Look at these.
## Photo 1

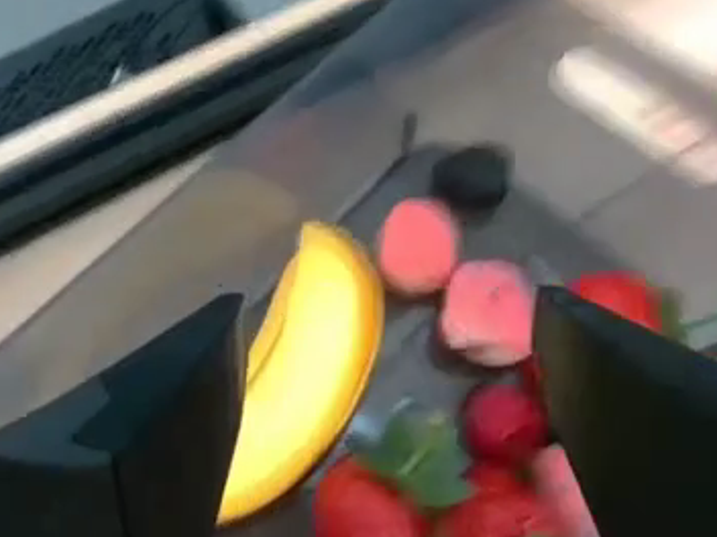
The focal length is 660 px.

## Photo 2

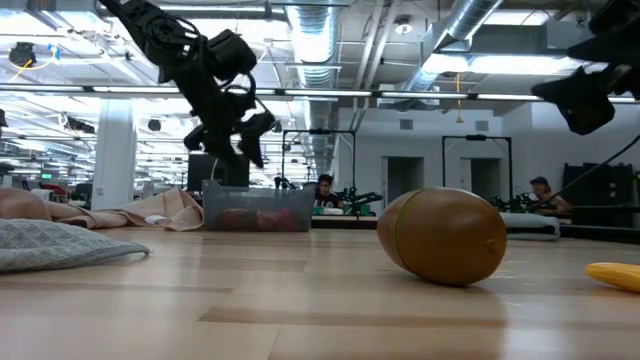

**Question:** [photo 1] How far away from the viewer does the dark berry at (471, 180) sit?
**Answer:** Approximately 235 mm

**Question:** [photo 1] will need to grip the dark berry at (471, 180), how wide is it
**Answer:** Approximately 28 mm

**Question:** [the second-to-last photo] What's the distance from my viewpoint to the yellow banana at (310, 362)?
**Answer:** Approximately 183 mm

